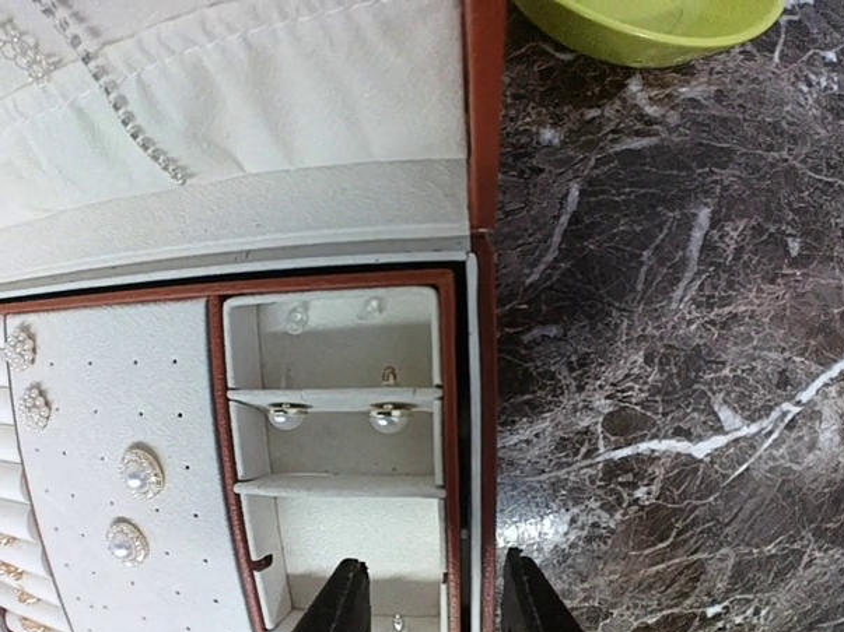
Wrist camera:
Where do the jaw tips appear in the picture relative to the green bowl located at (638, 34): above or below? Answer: below
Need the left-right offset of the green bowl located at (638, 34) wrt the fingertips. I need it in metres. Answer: right by 0.056 meters
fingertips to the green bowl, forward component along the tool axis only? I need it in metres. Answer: 0.072 meters
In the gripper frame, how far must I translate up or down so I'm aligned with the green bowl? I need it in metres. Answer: up by 0.117 meters
